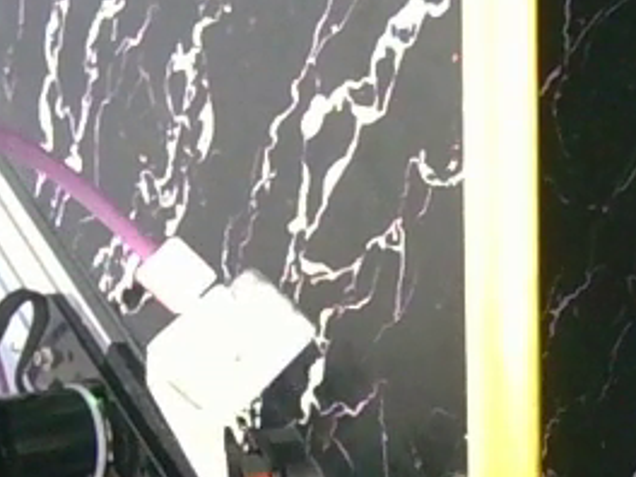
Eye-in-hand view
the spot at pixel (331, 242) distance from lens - 18 inches.
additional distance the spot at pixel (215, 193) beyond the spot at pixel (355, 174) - 3 inches.
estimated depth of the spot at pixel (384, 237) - 17 inches.
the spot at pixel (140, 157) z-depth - 23 inches.
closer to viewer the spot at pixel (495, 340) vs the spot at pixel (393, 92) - The spot at pixel (495, 340).
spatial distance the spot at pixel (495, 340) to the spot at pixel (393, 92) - 13 inches.
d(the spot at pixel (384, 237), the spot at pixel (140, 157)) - 8 inches.
